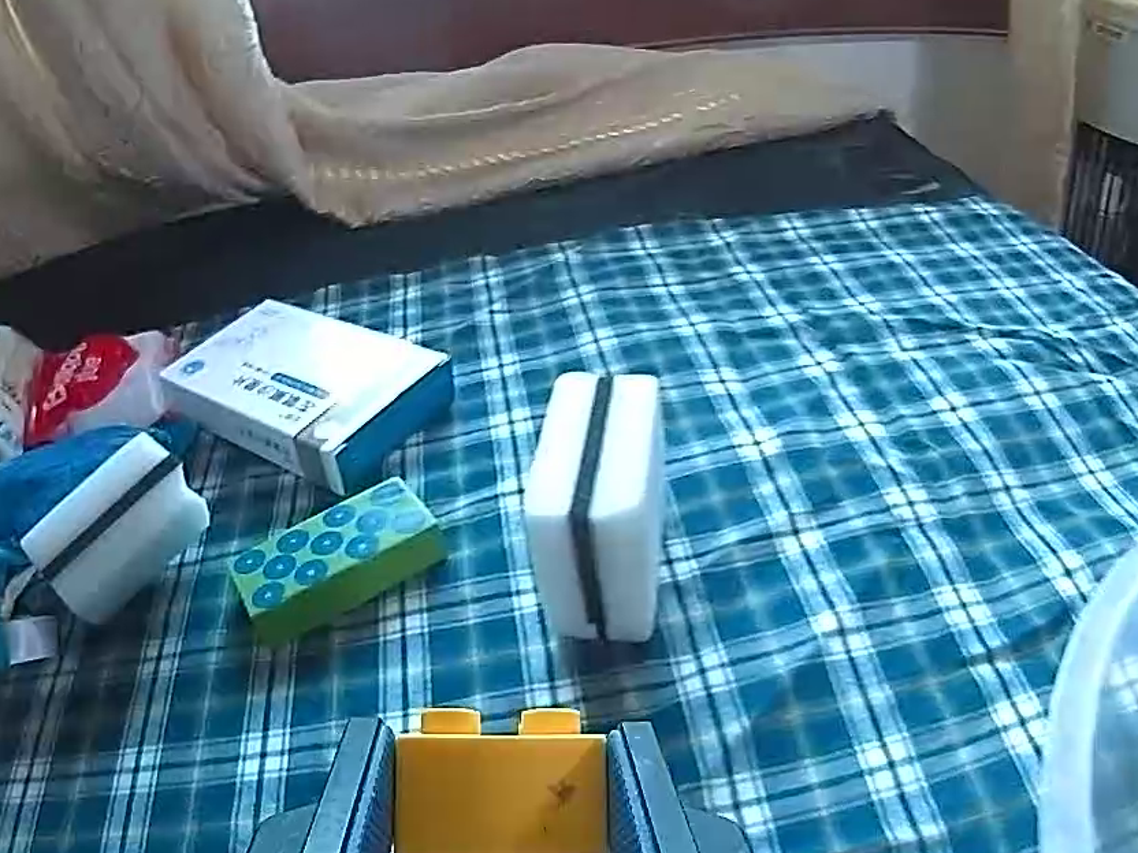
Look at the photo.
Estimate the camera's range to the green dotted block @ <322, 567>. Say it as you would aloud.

Two hundred thirty-three millimetres

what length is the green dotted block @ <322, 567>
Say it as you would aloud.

Fifty-nine millimetres

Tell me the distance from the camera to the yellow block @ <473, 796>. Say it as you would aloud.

One hundred fourteen millimetres

